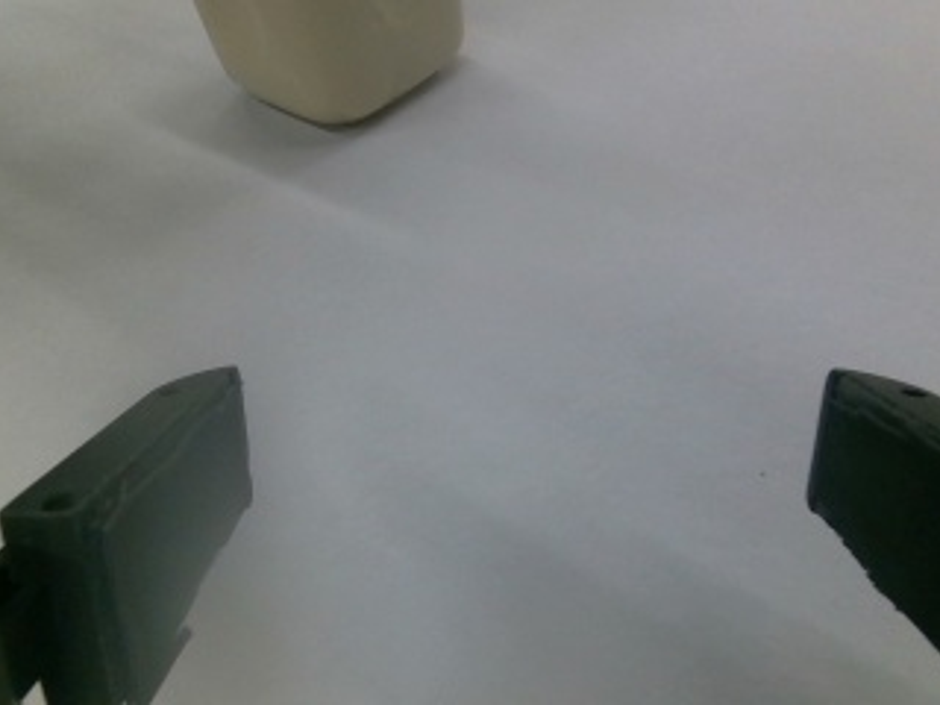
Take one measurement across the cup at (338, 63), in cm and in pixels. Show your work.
Real span ≈ 9.0 cm
Edges: (221, 63), (453, 63)
Apparent span = 453 - 221 = 232 px
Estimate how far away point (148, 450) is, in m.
0.07
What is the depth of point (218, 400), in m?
0.09
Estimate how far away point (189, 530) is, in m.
0.08
